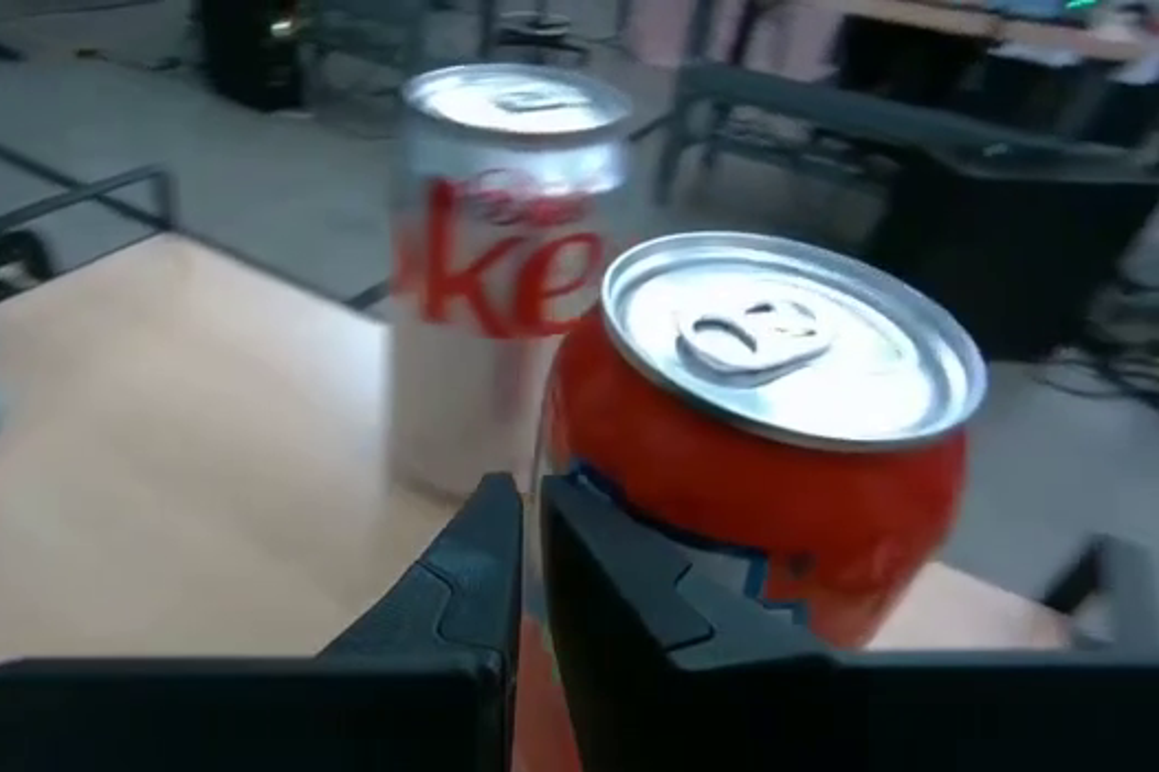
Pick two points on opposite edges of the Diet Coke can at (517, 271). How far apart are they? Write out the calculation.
Actual size ≈ 11.9 cm
Endpoints: (517, 64), (517, 471)
Size in pixels = 471 − 64 = 407 px
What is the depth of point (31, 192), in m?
2.48
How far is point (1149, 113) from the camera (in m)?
2.17
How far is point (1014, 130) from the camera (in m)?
2.02
